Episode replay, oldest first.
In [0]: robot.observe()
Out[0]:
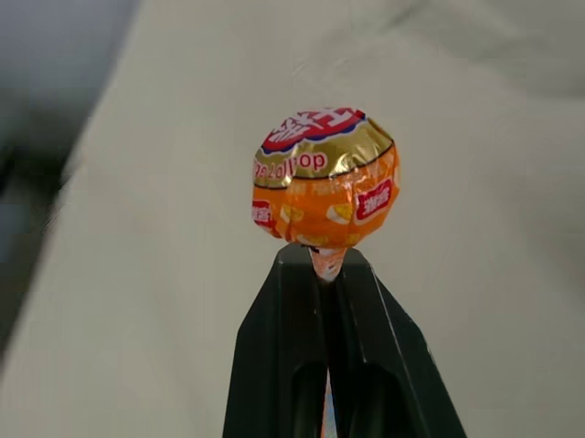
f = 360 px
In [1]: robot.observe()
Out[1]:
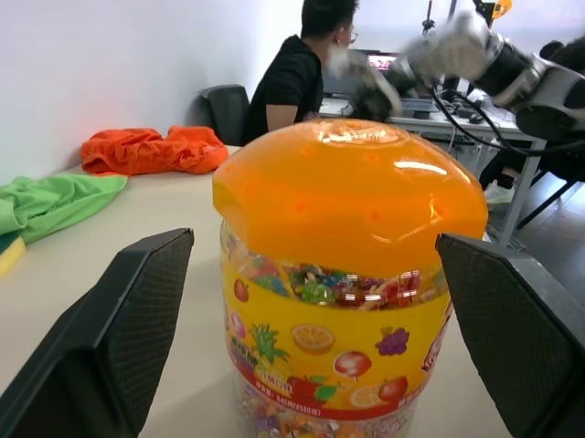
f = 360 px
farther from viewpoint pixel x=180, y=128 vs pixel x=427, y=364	Pixel x=180, y=128
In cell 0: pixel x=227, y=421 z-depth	2.2 inches
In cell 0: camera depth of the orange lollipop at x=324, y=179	2.6 inches
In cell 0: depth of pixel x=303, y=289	2.8 inches
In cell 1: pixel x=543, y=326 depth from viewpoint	2.4 inches
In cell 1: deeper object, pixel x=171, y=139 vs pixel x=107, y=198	Pixel x=171, y=139
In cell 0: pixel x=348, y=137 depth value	2.7 inches
